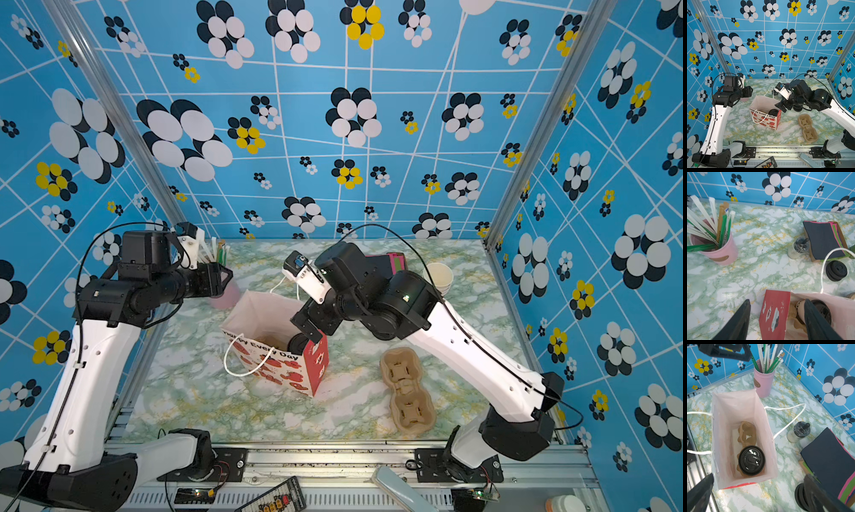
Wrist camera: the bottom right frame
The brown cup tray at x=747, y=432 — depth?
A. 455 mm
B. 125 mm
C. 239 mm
A
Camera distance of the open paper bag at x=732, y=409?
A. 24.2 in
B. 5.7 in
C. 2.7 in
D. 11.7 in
D
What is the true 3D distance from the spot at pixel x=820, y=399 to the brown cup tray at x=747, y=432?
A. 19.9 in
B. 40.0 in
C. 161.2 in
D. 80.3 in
A
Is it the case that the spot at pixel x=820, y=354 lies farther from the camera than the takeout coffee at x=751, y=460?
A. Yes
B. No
A
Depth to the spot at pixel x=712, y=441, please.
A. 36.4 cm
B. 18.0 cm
B
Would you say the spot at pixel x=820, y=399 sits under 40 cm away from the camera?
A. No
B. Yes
A
